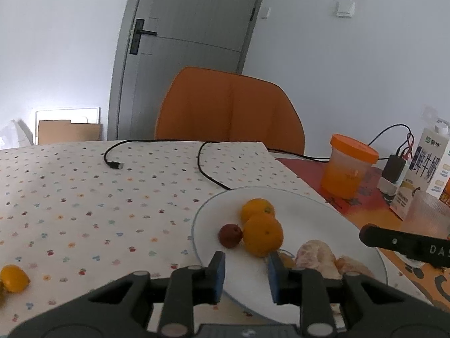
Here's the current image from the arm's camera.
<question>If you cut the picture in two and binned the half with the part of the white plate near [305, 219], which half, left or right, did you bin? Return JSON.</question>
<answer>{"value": "right"}</answer>
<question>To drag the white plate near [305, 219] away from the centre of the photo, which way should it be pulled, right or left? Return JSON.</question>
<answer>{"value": "right"}</answer>
